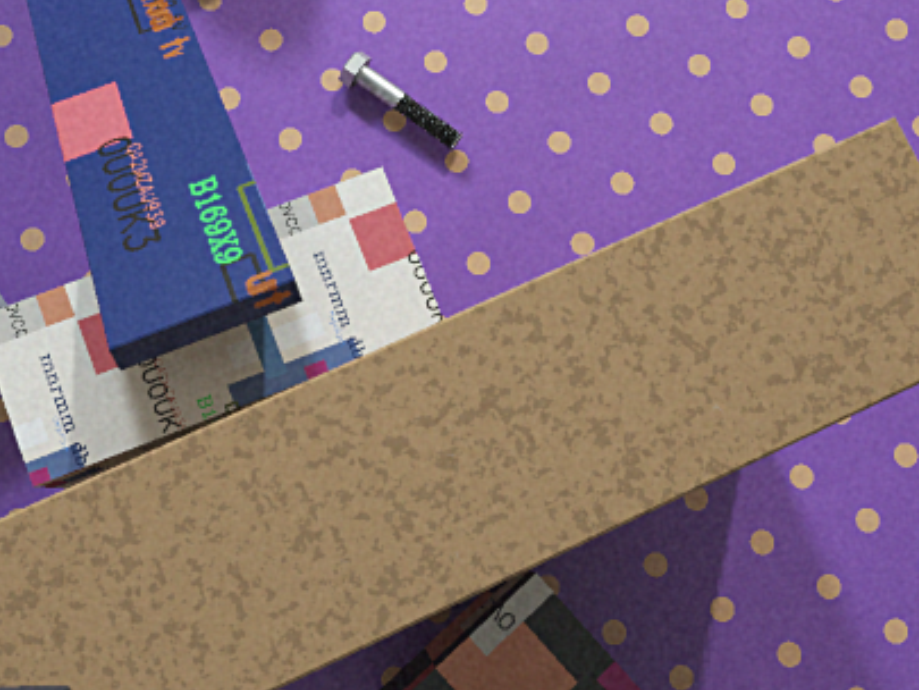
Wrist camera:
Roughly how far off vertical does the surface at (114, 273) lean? ~54 degrees
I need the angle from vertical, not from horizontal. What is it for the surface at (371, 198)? ~90 degrees
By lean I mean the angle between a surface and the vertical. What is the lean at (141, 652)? ~90 degrees
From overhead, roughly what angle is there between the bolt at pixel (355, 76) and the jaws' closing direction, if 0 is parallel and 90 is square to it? ~37 degrees
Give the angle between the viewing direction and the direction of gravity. ~9 degrees
